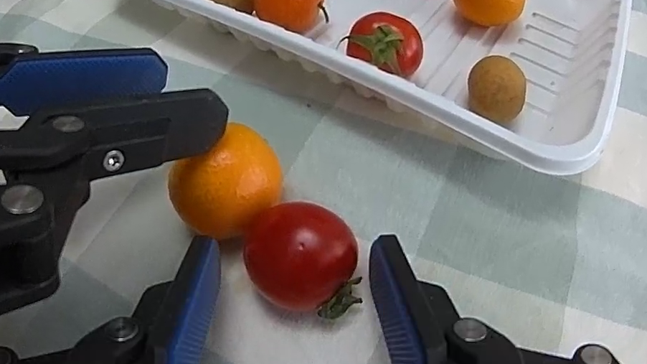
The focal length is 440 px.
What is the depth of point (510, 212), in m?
0.138
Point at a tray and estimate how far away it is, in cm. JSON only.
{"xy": [568, 40], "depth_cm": 19.8}
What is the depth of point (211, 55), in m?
0.212
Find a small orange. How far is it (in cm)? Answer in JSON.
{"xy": [217, 189], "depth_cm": 12.9}
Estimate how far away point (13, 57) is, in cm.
11.2
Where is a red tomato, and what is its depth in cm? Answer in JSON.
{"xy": [384, 40], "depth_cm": 16.0}
